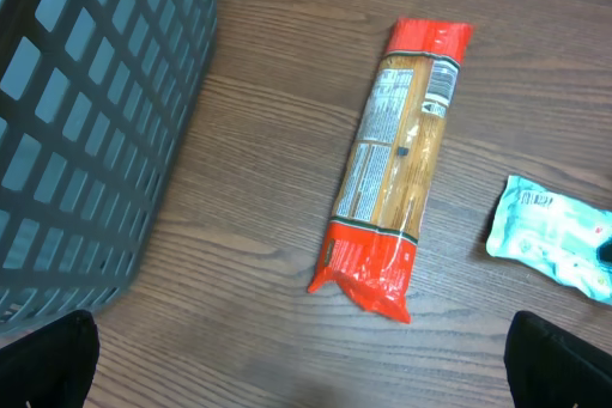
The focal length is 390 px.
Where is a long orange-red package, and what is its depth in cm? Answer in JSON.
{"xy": [367, 259], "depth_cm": 32.6}
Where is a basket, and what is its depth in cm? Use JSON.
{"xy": [60, 64], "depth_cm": 18.4}
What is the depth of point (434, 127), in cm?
35.1
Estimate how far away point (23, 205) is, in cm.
18.5
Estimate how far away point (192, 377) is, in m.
0.34
